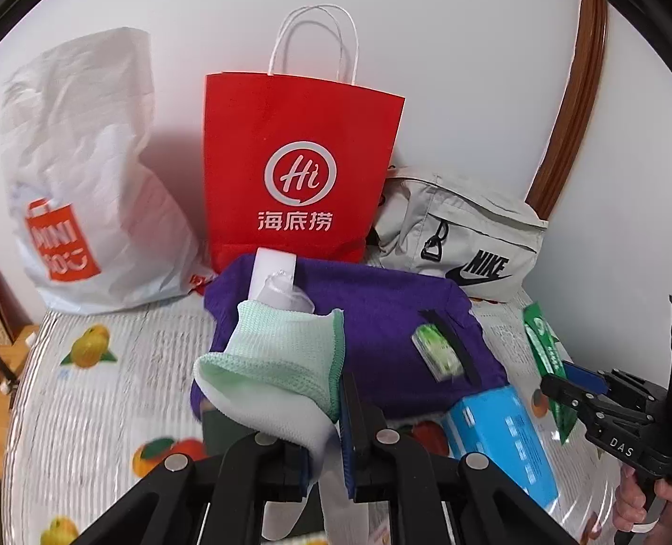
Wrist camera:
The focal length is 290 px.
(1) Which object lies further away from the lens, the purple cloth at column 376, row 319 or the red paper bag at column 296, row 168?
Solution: purple cloth
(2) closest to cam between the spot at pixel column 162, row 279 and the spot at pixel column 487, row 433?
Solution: spot at pixel column 487, row 433
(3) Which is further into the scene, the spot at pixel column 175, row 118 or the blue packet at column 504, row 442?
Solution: spot at pixel column 175, row 118
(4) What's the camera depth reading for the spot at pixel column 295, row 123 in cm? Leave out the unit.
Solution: 29.0
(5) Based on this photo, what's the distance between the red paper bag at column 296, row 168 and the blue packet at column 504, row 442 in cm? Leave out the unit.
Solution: 37.2
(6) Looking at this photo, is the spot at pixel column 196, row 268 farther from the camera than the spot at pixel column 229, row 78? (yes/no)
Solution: Yes
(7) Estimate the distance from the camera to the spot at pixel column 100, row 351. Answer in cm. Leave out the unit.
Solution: 25.0
